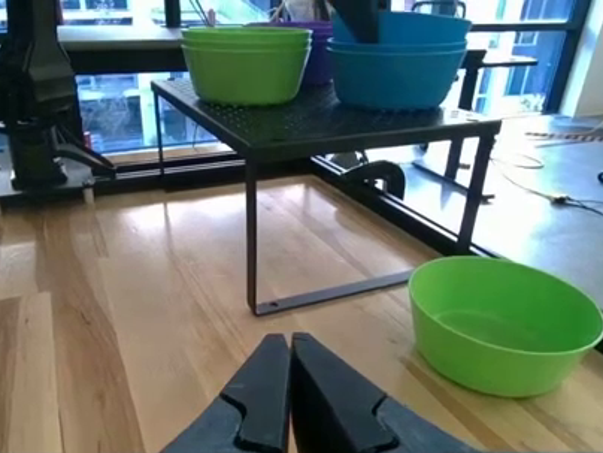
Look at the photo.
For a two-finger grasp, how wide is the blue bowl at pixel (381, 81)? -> approx. 4.4 centimeters
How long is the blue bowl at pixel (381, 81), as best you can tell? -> approx. 9.7 centimeters
